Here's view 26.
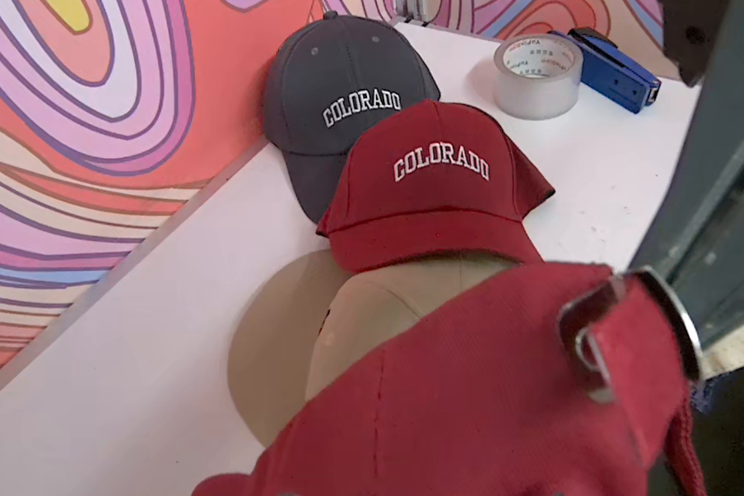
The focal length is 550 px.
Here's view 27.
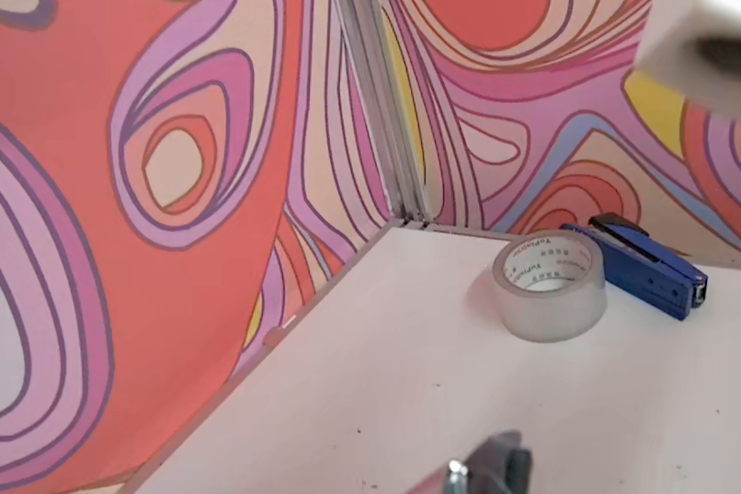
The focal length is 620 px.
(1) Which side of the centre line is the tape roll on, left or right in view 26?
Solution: right
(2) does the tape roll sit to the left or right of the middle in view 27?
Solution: right
